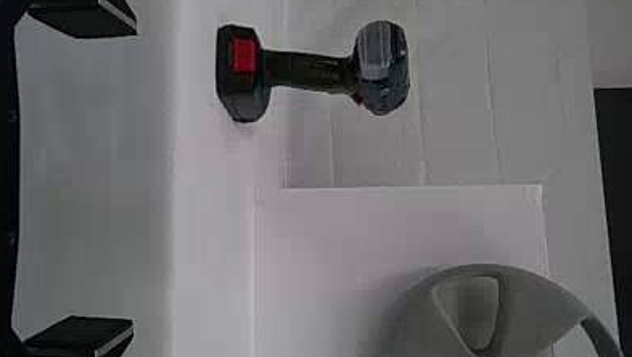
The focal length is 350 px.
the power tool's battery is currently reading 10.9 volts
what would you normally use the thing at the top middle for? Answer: drilling holes and driving screws
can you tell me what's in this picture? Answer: a cordless drill lies on a pale surface near a rounded grey object with openings in it, with dark gripper fingers at the left edge.
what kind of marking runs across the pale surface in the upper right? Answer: thin straight lines, like seams
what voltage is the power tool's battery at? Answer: 10.9 volts
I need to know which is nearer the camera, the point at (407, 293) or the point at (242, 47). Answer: point at (242, 47)
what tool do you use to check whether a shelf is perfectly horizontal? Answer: a spirit level
